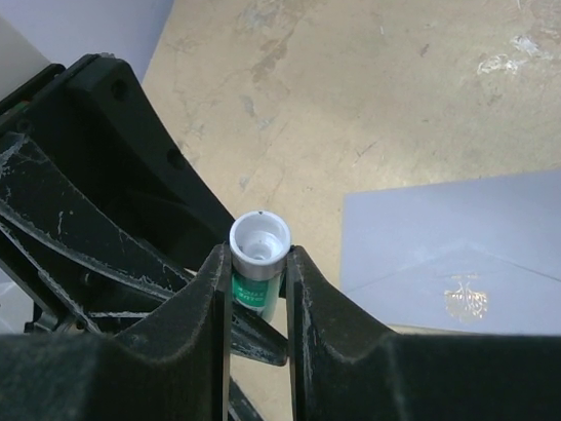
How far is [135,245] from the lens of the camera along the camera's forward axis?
0.498ft

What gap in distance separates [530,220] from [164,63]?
0.570m

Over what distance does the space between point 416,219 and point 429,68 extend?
0.417ft

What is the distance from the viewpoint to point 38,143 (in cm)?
14.5

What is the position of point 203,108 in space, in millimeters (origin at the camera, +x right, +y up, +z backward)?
(-103, 136, -590)

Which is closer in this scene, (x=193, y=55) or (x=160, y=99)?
(x=193, y=55)

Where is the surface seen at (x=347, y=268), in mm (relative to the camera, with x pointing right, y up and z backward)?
(58, -51, -395)

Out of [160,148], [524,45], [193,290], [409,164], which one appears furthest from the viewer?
[409,164]

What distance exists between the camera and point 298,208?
44.7cm

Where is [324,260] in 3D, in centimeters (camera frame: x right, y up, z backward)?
(4.0, -4.6, -41.5)

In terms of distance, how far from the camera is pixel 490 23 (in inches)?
13.52

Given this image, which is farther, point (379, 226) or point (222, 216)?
point (379, 226)

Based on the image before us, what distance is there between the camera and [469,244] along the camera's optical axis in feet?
1.074

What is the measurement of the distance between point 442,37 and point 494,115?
86 mm

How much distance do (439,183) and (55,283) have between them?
286mm

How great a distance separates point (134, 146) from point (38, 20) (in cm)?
62.2

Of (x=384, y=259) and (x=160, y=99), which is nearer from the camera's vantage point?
(x=384, y=259)

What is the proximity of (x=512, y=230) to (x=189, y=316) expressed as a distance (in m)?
0.278

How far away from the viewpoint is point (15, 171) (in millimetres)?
127

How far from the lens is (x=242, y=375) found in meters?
0.463

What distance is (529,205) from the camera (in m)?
0.304

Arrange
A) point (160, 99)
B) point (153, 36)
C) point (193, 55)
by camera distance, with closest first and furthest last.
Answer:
1. point (193, 55)
2. point (160, 99)
3. point (153, 36)

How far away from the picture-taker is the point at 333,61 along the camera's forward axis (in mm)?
446
